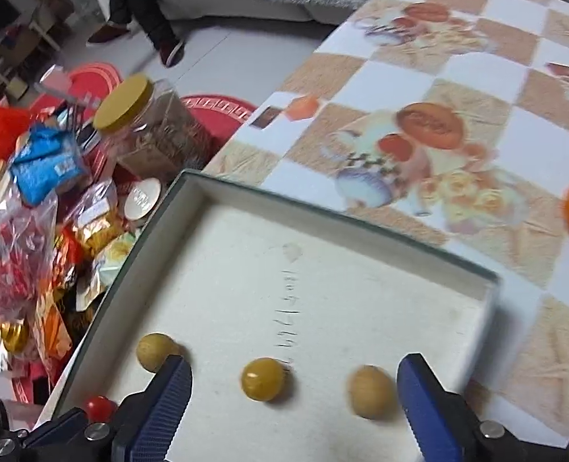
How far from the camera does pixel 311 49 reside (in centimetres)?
124.6

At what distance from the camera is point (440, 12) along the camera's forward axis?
0.940 ft

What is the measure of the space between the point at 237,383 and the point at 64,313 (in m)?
0.37

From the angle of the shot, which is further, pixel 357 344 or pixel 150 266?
pixel 150 266

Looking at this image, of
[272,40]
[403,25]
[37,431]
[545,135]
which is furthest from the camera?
[272,40]

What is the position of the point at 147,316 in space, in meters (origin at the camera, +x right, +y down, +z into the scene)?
(-0.098, 0.059, 0.230)

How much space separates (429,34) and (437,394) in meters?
0.32

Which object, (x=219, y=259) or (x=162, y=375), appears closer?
(x=162, y=375)

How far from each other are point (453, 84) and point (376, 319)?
7.67 inches

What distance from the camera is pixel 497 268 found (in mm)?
168

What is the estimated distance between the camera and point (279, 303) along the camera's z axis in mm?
200

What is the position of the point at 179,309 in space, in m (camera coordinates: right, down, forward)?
(-0.071, 0.052, 0.223)

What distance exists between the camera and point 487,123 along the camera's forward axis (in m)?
0.21

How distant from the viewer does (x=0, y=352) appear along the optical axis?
50.5 cm

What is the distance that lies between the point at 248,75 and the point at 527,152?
1.30m

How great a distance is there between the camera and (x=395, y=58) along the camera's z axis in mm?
271

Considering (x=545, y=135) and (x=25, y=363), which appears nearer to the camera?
(x=545, y=135)

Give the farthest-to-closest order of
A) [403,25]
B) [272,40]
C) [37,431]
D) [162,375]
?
1. [272,40]
2. [403,25]
3. [37,431]
4. [162,375]

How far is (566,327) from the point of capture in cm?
13.8

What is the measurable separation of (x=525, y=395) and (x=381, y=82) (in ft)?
0.81

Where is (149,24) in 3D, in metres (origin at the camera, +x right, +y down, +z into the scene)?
(-0.705, -1.106, 1.508)

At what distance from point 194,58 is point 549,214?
69.02 inches

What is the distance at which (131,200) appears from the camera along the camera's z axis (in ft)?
1.63
